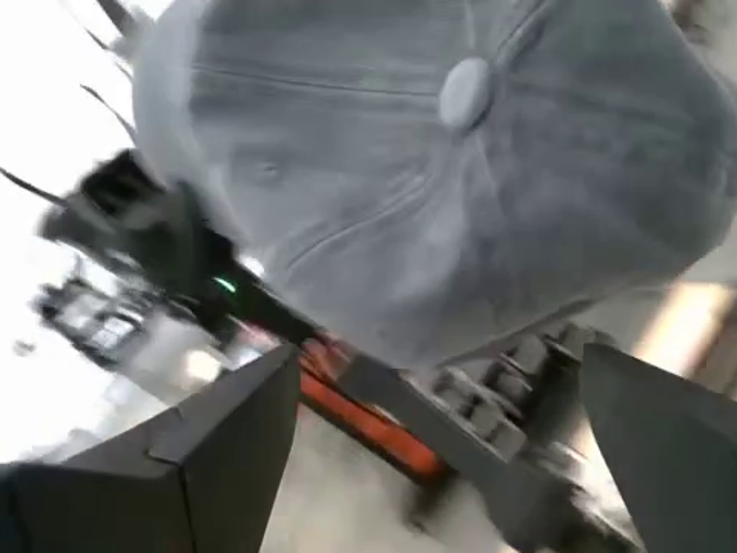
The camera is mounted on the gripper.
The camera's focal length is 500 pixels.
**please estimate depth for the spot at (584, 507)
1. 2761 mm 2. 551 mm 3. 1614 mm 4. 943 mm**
2

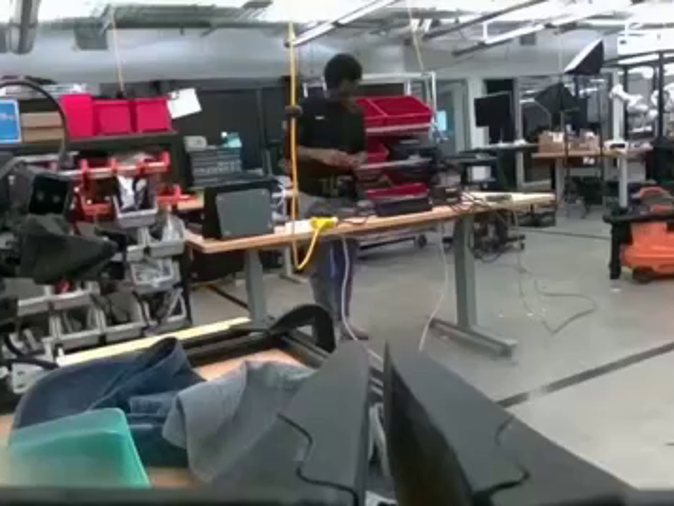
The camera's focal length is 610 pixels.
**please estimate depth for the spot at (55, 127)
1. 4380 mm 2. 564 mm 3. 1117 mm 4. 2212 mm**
4

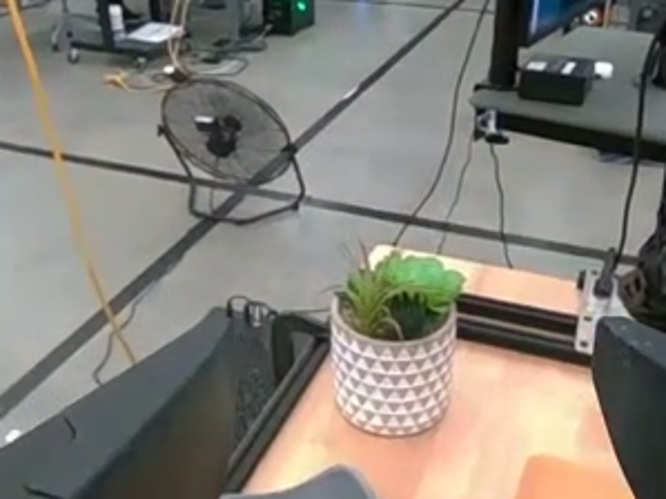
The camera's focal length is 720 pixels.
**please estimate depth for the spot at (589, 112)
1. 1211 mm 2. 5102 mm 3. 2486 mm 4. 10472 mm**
1

